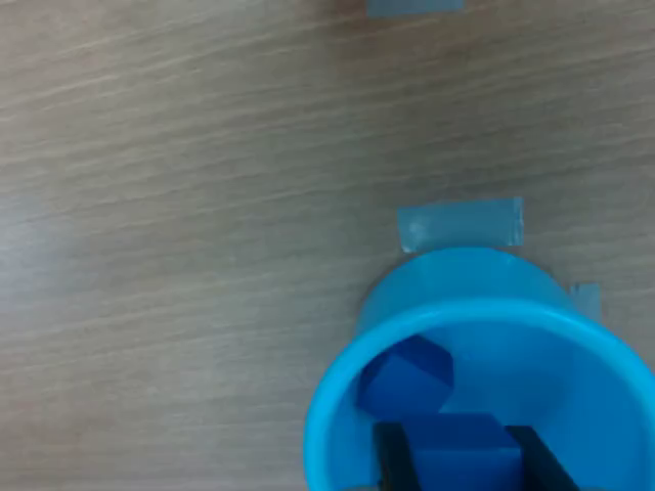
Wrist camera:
The photo places the spot at pixel [176, 126] at a depth of 231mm.
Looking through the camera, the spot at pixel [444, 294] is about 171mm away.
The direct distance between the spot at pixel [265, 182] and the spot at pixel [63, 92] works out to 81mm.
